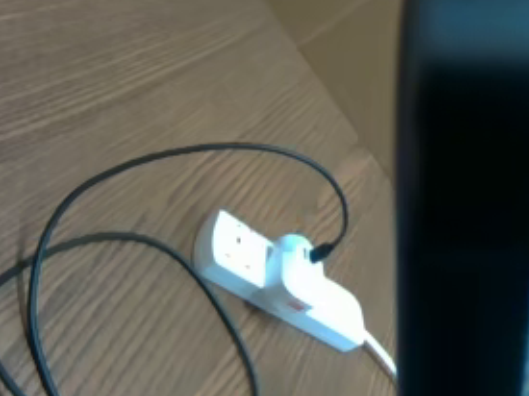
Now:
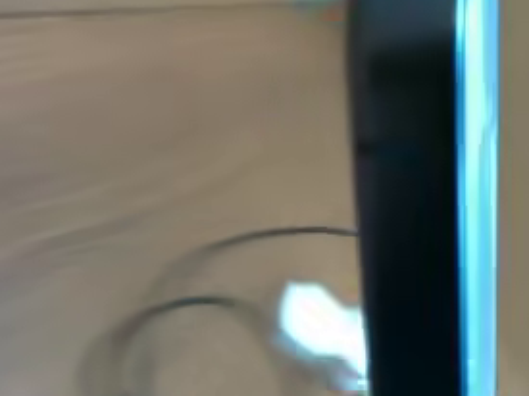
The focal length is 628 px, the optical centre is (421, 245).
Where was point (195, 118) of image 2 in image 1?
[73, 34]
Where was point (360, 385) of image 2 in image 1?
[307, 317]
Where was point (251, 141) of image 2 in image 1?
[145, 58]
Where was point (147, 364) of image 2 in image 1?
[42, 308]
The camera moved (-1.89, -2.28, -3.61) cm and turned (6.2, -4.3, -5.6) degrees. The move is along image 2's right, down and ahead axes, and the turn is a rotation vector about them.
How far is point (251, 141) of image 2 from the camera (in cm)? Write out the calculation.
Same point in image 1: (145, 58)
Lens distortion: small
Without the rotation = (145, 58) rotated by (-6.2, 4.3, 5.6) degrees = (221, 112)
Parallax in x = 221 - 251 = -30 px
Pixels from centre = 221 - 421 = -200 px
Depth = (focal length * move right - pixels from centre * move ahead) / parallax = (628 * (-1.89) - (-200) * (-3.61)) / (-30) = (-1186.92 - 722) / (-30) = -1908.92 / (-30) = 63.6 cm
